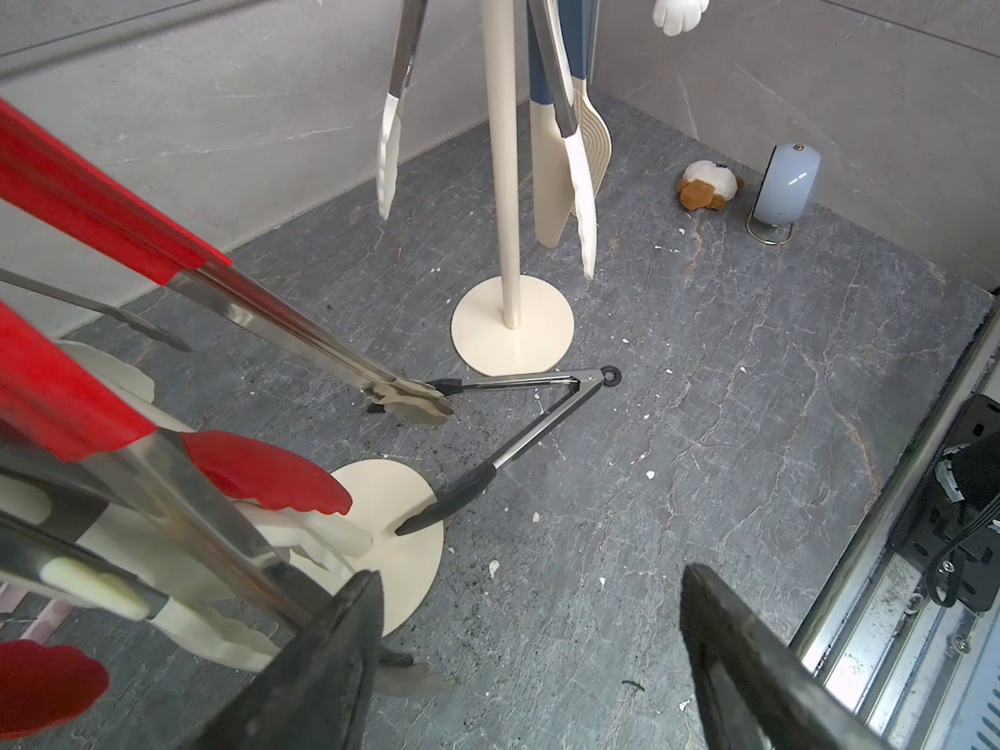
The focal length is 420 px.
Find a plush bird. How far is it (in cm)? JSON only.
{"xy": [708, 185], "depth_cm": 56.7}
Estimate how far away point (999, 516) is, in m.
0.337
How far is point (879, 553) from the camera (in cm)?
35.2
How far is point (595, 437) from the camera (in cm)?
41.1
